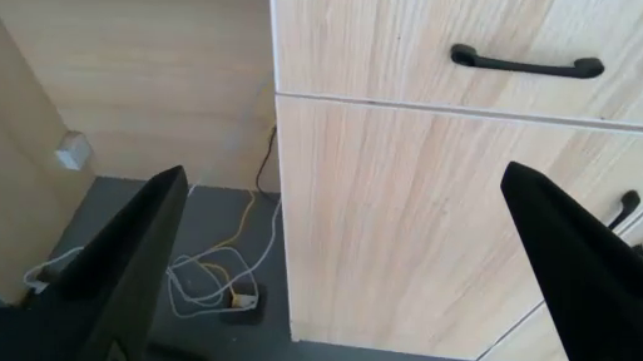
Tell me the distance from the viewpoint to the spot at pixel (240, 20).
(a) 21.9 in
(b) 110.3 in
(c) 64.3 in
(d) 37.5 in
(d)
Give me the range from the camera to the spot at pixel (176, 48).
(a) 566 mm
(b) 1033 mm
(b)
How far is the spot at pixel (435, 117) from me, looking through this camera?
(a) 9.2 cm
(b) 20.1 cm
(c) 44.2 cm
(c)
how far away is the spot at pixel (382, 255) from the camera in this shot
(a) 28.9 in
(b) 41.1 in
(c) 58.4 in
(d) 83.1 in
(a)
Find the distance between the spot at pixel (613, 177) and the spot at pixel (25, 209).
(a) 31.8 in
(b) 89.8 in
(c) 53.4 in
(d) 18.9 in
(c)
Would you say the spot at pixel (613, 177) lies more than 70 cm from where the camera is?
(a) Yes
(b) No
(b)
